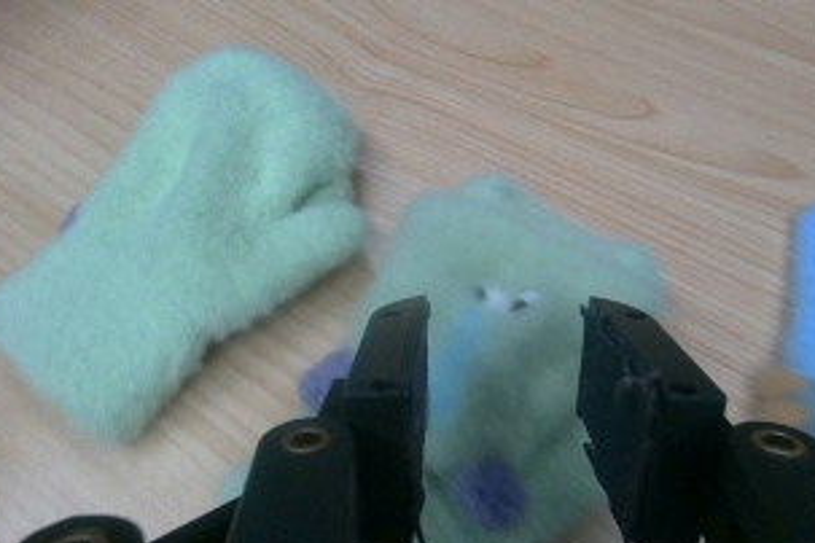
measured depth of the green mitten at [216, 219] = 6.0 inches
the green mitten at [216, 219] real-world length = 4.3 inches
